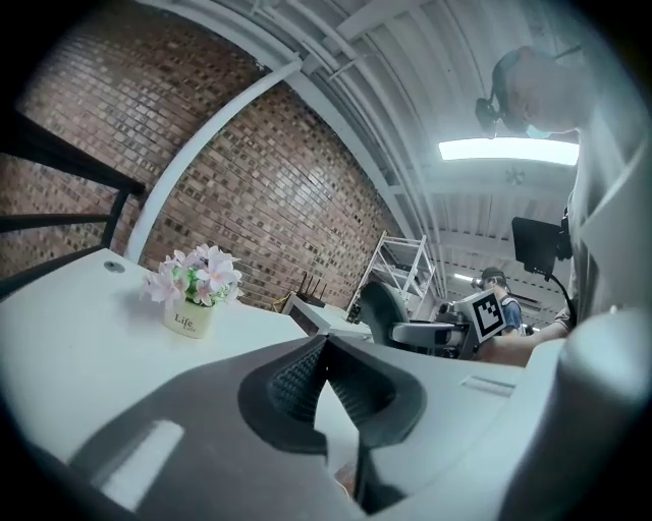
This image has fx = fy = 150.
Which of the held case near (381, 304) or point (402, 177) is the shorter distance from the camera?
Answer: the held case near (381, 304)
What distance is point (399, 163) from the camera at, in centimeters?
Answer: 151.5 centimeters
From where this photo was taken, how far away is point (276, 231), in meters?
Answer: 1.219 meters
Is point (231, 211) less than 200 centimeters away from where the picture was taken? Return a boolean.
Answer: true
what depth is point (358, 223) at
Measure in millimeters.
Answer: 1797 millimeters
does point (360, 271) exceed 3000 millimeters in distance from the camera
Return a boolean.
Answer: false
